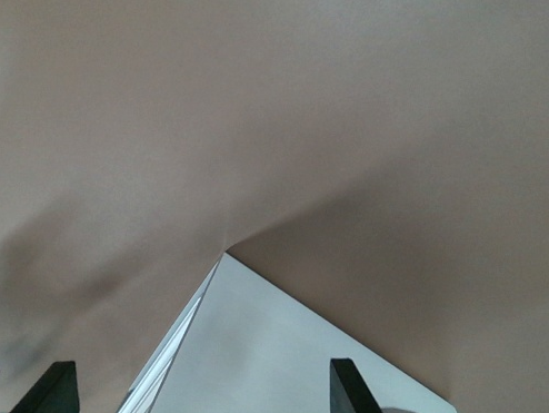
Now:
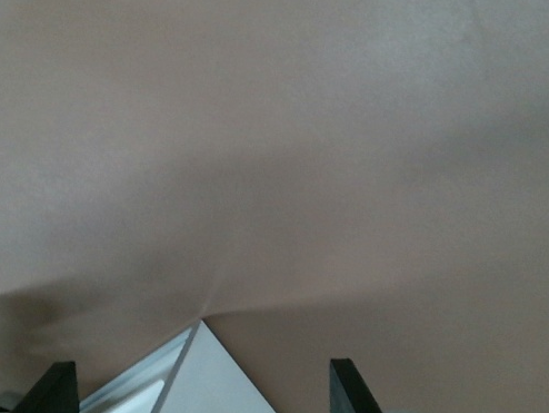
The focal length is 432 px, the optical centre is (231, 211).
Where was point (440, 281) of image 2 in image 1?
[396, 160]
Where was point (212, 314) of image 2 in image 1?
[233, 244]
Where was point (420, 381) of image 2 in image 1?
[409, 245]
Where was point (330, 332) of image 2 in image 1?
[325, 229]
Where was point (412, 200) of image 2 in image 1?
[350, 103]
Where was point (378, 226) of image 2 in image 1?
[331, 133]
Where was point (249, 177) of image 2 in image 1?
[220, 130]
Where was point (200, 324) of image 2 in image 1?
[223, 254]
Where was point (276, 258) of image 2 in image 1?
[263, 185]
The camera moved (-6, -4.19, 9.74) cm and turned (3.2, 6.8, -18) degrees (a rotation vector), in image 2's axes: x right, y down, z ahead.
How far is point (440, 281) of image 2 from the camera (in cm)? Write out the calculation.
Same point in image 1: (396, 160)
Lens distortion: small
With the camera's turn undone = (396, 160) rotated by (-3.2, -6.8, 18) degrees = (344, 229)
Disparity in x = 344 − 440 = -96 px
Pixels from centre = 344 − 231 = 113 px
Depth = (focal length × move right − pixels from centre × move ahead) / disparity = (432 × (-6) − 113 × 9.74) / (-96) = (-2592 − 1100.62) / (-96) = -3692.62 / (-96) = 38.5 cm
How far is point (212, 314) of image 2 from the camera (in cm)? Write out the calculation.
Same point in image 1: (233, 244)
Lens distortion: small
With the camera's turn undone = (233, 244) rotated by (-3.2, -6.8, 18) degrees = (168, 259)
Disparity in y = 259 − 314 = -55 px
Pixels from centre = 259 − 211 = 48 px
Depth = (focal length × move down − pixels from centre × move ahead) / disparity = (432 × (-4.19) − 48 × 9.74) / (-55) = (-1810.08 − 467.52) / (-55) = -2277.6 / (-55) = 41.4 cm
